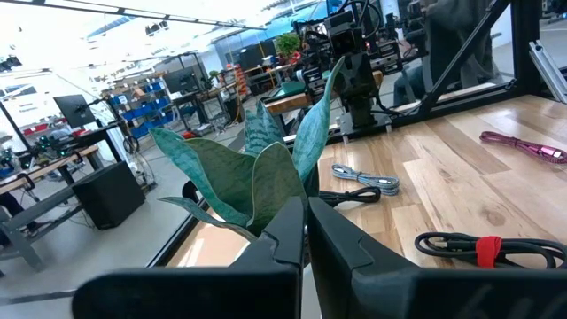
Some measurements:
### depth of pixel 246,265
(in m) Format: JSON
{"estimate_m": 0.06}

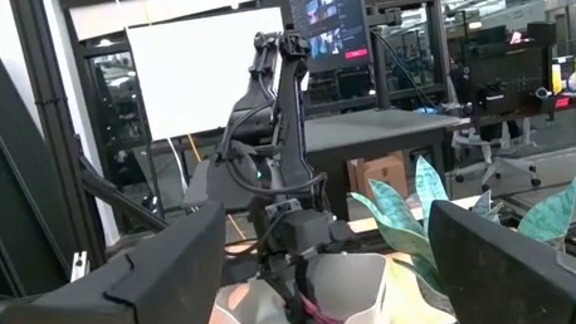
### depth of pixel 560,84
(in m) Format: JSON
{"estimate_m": 2.37}

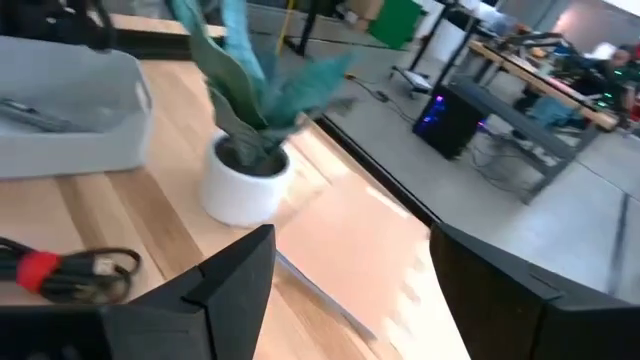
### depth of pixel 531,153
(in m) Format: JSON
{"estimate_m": 3.12}

